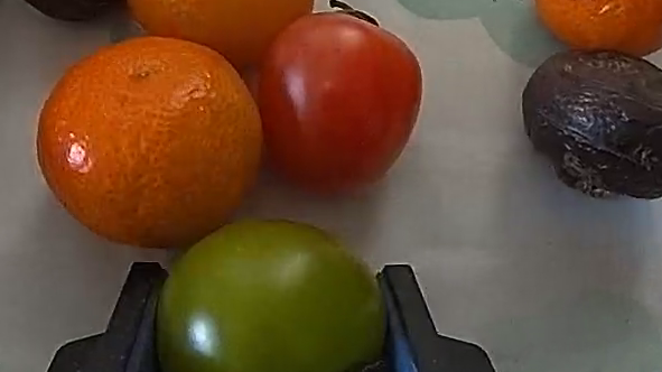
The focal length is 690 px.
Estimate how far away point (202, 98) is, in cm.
11.4
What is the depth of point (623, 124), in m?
0.12
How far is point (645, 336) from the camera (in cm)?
12.6
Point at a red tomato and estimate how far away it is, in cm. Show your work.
Pixel: (336, 87)
Edges: (294, 181), (373, 23)
Size in the image = √((373 - 294)² + (181 - 23)²) = 177 px
Actual size ≈ 3.3 cm
Depth = focal length · actual size / size in the image = 690 · 3.3 / 177 = 12.9 cm
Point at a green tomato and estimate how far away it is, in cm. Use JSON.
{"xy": [268, 309], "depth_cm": 9.4}
